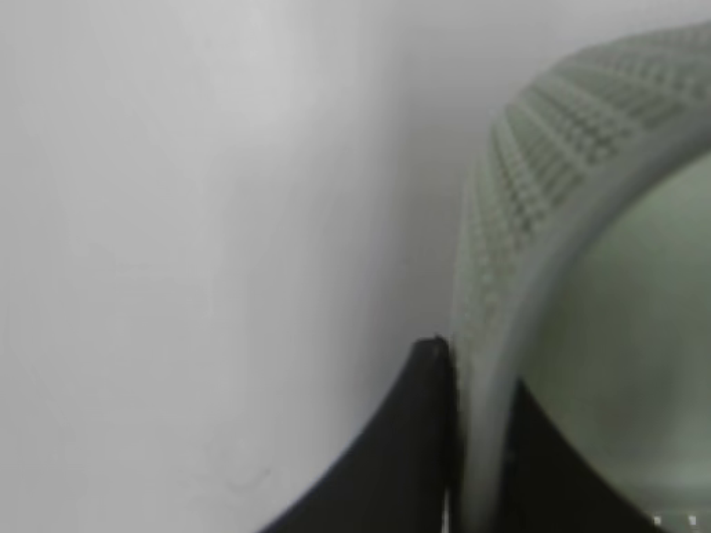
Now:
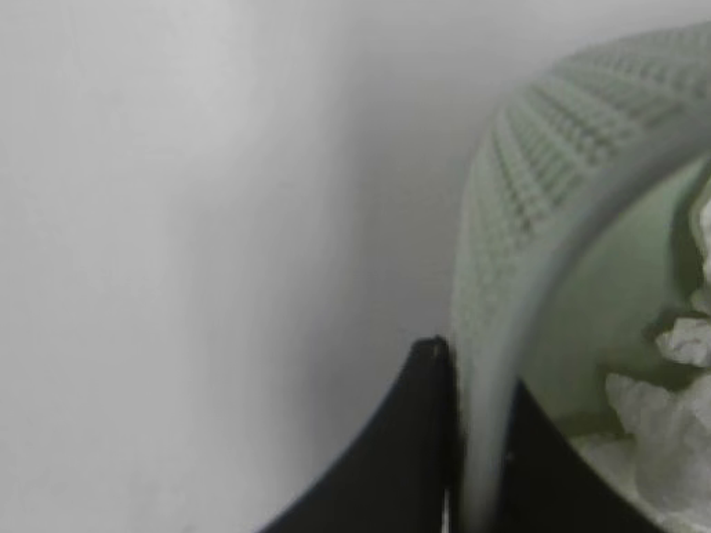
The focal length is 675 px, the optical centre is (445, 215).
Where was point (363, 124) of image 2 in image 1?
[427, 93]
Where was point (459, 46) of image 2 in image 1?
[515, 15]
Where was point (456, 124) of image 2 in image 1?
[513, 91]
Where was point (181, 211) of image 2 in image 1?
[262, 178]
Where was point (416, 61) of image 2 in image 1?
[475, 31]
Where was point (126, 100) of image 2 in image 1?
[213, 76]
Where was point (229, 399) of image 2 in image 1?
[306, 355]
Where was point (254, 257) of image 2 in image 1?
[328, 220]
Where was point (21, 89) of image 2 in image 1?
[120, 68]
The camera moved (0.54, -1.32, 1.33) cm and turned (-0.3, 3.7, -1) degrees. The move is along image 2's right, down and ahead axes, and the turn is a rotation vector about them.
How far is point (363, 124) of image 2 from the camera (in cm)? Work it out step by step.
In image 1: (427, 93)
Lens distortion: small
With the camera's turn undone = (427, 93) rotated by (0.3, -3.7, 1) degrees = (385, 88)
Shift in y = 88 - 124 = -36 px
Pixels from centre = 88 - 215 = -127 px
Depth = (focal length × move down - pixels from centre × move ahead) / shift = (675 × (-1.32) - (-127) × 1.33) / (-36) = (-891 - (-168.91)) / (-36) = -722.09 / (-36) = 20.1 cm
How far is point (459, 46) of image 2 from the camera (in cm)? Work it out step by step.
In image 1: (515, 15)
Lens distortion: small
With the camera's turn undone = (515, 15) rotated by (0.3, -3.7, 1) degrees = (475, 13)
Shift in y = 13 - 46 = -33 px
Pixels from centre = 13 - 215 = -202 px
Depth = (focal length × move down - pixels from centre × move ahead) / shift = (675 × (-1.32) - (-202) × 1.33) / (-33) = (-891 - (-268.66)) / (-33) = -622.34 / (-33) = 18.9 cm
